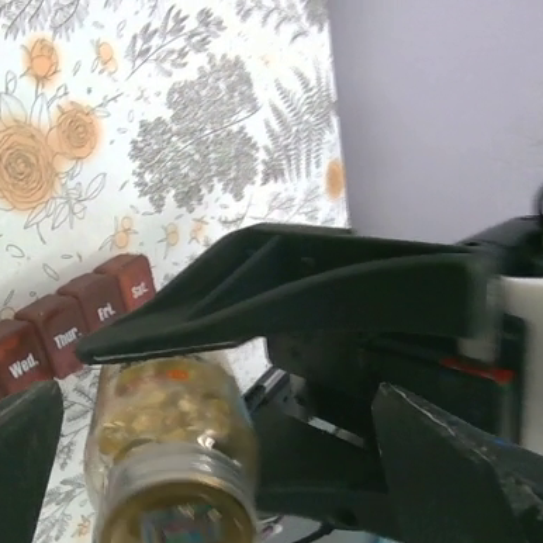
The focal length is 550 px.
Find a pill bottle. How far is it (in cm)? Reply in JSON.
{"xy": [172, 445], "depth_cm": 13.3}
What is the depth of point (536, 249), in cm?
21.3
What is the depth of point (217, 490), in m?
0.124
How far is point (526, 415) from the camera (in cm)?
16.2
